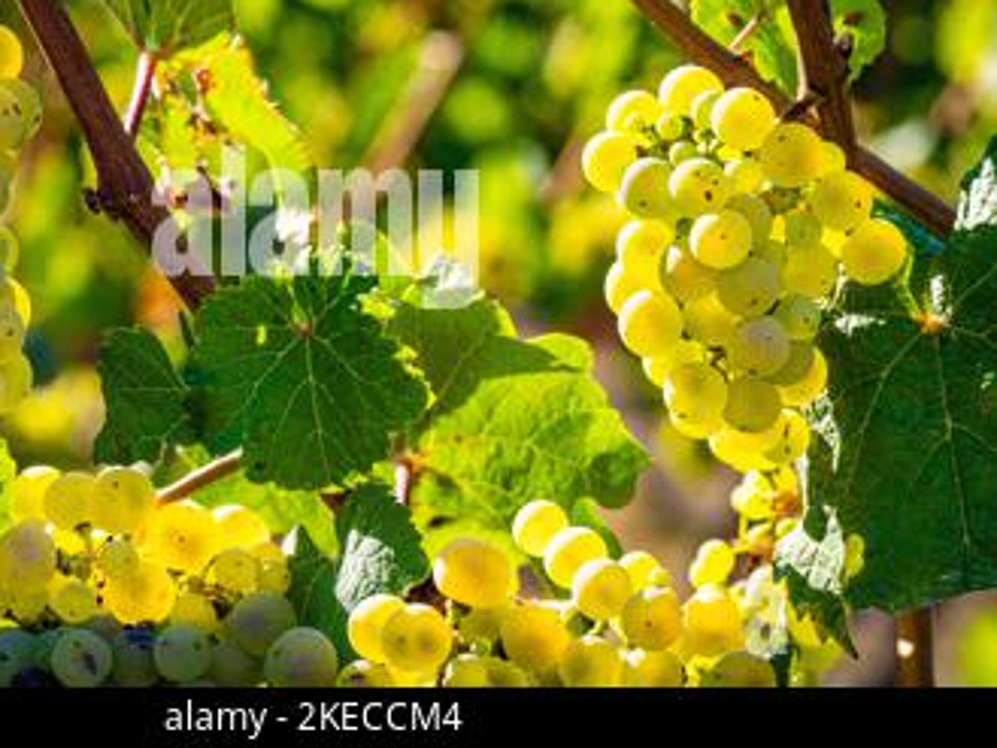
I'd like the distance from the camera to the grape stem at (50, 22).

757 mm, roughly.

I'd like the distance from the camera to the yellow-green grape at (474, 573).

705 mm, roughly.

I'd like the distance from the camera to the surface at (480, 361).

805 mm, roughly.

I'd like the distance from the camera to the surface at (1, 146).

747 mm, roughly.

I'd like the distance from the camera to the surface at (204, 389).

763 mm, roughly.

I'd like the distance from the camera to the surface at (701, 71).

762 mm, roughly.

